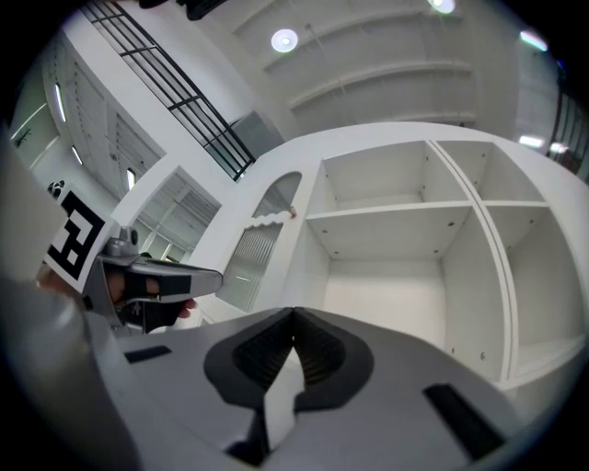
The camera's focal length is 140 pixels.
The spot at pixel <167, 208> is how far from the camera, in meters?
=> 2.190
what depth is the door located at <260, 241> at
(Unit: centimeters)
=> 38.6
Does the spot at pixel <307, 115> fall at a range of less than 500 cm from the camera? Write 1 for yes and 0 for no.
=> 1
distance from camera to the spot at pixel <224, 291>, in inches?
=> 13.7
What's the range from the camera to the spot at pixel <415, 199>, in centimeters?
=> 46.8
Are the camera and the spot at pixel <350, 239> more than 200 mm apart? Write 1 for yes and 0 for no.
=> 1
